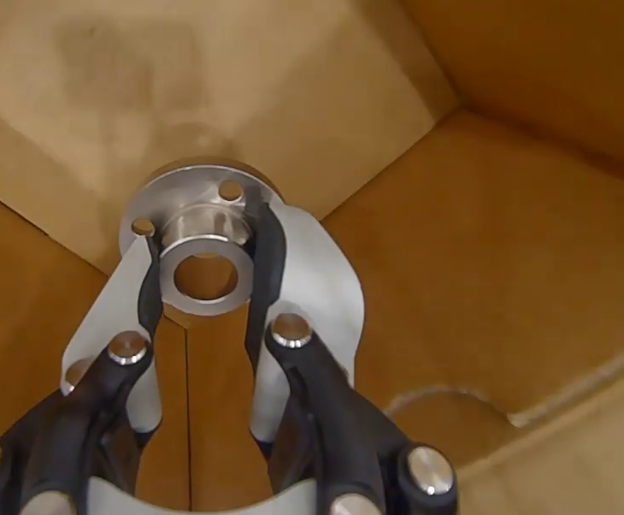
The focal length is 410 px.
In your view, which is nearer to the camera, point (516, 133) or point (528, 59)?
point (528, 59)

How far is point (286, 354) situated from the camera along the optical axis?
90 mm

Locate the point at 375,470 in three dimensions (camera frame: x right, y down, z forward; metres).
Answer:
(0.010, 0.036, 0.072)

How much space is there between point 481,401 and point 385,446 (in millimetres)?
76

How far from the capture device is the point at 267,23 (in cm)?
18.7

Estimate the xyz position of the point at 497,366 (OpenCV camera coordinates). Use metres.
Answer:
(0.060, 0.036, 0.149)

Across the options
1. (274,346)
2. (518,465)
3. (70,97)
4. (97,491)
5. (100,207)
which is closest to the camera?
(97,491)

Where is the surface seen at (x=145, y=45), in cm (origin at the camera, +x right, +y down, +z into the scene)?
(-7.9, -10.1, 17.6)

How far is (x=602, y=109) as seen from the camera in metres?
0.144

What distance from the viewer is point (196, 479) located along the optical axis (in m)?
0.195

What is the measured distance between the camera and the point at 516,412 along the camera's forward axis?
0.138m

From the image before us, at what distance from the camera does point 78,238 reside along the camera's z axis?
0.218m

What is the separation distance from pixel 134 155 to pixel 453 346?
17.5 centimetres

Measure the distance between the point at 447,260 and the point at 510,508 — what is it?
9.1 centimetres

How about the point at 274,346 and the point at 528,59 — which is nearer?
the point at 274,346

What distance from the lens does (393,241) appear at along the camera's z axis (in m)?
0.213

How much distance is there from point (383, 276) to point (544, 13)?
116 millimetres

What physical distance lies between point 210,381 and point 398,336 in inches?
4.56

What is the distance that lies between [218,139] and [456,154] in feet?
0.402

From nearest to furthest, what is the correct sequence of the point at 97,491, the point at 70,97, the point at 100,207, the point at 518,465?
the point at 97,491, the point at 518,465, the point at 70,97, the point at 100,207

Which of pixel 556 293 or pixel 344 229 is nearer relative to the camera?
pixel 556 293

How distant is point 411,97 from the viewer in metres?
0.228

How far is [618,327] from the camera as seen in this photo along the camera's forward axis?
0.442ft
